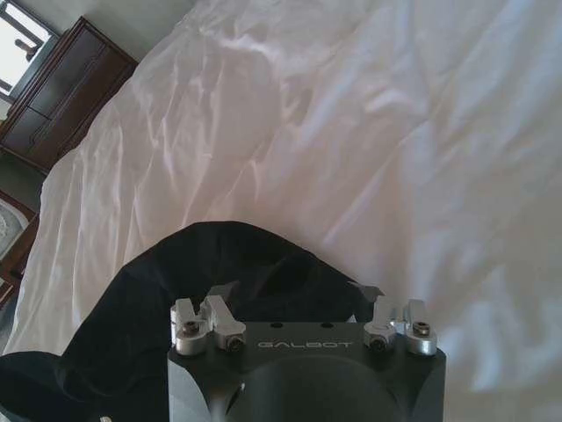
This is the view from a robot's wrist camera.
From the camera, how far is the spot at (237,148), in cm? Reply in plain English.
The distance between the lens and the spot at (237,148) is 49.7 centimetres.
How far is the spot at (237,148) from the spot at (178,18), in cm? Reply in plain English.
The vector from the spot at (237,148) to the spot at (178,18) has a length of 308.2 centimetres.
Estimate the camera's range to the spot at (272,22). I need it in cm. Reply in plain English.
The camera is separated from the spot at (272,22) by 63.4 centimetres.
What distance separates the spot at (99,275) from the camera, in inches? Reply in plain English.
In camera coordinates, the spot at (99,275) has a depth of 24.1 inches.
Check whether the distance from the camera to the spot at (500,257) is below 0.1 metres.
no
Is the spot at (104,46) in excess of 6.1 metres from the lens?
no
